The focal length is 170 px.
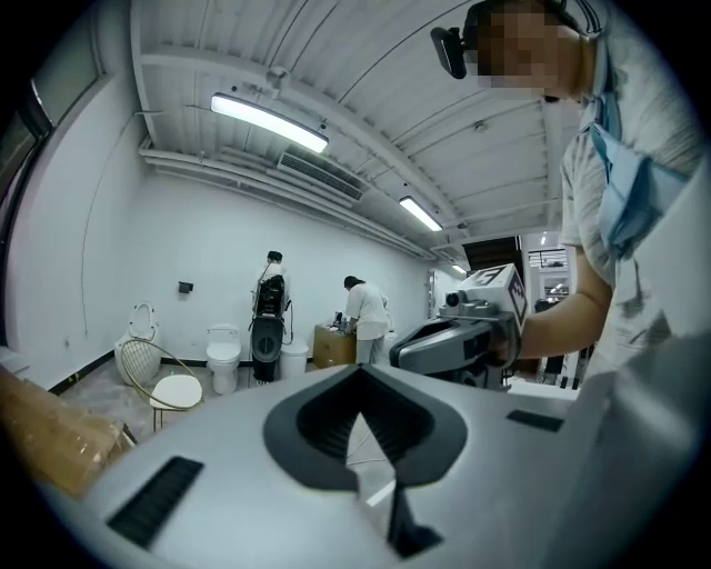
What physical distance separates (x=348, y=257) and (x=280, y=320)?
1.94m

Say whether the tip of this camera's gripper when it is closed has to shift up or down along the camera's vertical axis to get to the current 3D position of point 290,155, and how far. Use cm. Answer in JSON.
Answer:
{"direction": "up", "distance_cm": 158.6}

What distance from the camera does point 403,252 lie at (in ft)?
14.39

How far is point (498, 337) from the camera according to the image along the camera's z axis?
131 millimetres

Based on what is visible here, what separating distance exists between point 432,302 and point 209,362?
555.3 centimetres

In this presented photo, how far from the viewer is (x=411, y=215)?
121.75 inches

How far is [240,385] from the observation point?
1527 millimetres

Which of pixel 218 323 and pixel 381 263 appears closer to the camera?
pixel 218 323

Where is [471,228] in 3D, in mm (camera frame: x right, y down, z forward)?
(2574, -1229, 3229)

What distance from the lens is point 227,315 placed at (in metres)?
1.91

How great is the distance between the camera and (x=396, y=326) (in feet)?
13.36

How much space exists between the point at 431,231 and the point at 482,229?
1.19 meters

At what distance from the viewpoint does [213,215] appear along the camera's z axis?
5.867ft

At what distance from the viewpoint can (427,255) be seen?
4.43 metres

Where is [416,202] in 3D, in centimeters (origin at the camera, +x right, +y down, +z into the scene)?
(85.8, -116.2, 221.1)

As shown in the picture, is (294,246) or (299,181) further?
(294,246)

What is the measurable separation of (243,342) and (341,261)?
6.868ft

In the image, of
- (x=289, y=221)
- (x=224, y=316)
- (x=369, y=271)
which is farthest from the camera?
(x=369, y=271)

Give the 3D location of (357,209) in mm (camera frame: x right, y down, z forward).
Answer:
(13, -1446, 3126)

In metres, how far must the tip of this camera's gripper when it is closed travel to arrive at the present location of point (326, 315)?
2.85

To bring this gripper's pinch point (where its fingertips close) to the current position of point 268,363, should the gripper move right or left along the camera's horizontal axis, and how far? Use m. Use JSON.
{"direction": "left", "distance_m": 0.994}

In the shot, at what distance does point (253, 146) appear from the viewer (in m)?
1.59

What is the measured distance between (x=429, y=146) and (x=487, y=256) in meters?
3.46

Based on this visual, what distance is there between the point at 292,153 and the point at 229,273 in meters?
1.80

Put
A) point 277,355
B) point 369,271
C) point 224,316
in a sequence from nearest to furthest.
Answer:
1. point 277,355
2. point 224,316
3. point 369,271

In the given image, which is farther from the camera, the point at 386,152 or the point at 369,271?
the point at 369,271

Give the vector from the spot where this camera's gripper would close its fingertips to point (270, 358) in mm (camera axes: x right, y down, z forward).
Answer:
(-854, 689, 1355)
